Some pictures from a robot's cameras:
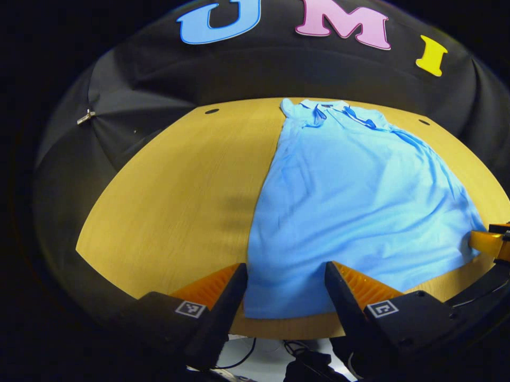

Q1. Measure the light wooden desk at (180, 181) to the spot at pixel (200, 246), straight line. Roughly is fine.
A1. 0.14 meters

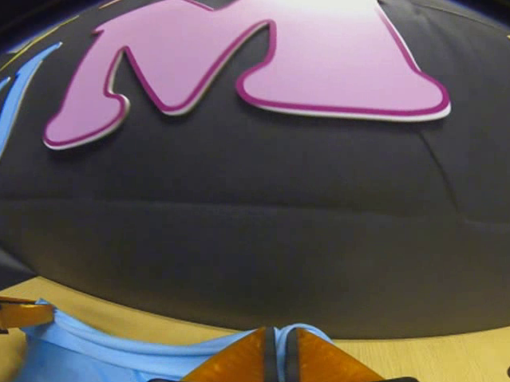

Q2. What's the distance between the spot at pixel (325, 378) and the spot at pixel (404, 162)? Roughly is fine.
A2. 0.18 meters

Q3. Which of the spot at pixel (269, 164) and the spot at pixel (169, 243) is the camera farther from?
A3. the spot at pixel (169, 243)

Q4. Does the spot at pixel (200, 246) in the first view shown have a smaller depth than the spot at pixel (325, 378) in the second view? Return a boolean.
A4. false

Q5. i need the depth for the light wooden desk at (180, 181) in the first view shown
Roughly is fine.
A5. 0.27 meters

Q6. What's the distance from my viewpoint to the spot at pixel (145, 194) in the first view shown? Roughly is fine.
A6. 0.26 meters

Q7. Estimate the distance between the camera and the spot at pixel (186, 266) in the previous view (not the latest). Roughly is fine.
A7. 0.16 meters

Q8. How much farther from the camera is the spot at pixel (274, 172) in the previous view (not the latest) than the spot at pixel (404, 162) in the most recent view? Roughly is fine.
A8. 0.07 meters

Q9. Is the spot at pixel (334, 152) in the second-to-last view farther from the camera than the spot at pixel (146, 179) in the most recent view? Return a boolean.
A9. true

